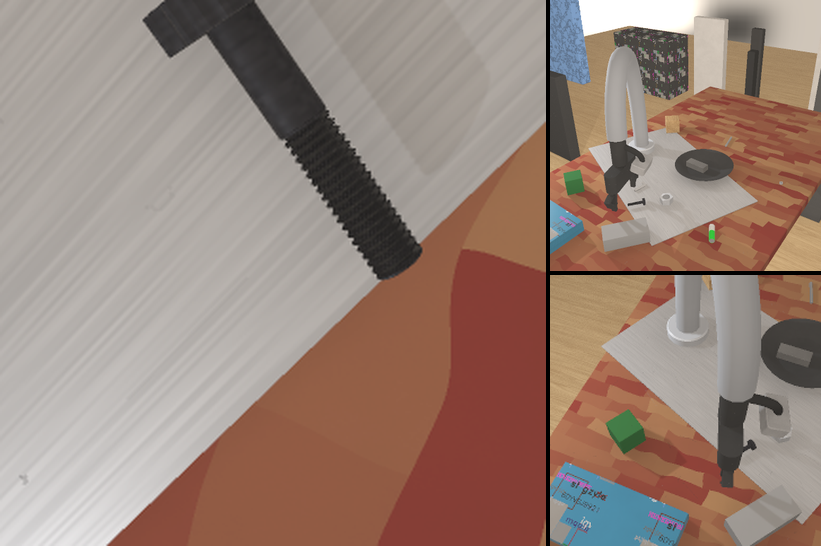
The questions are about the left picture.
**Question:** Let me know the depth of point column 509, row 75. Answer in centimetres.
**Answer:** 12.8 cm

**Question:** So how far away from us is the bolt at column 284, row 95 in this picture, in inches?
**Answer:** 4.7 in

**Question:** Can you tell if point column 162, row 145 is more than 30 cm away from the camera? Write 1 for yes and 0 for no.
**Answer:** 0

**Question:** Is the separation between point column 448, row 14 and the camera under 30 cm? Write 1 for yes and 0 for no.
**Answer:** 1

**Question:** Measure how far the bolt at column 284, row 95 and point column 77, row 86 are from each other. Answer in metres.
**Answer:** 0.034 m

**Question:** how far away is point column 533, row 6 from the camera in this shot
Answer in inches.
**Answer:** 4.9 in

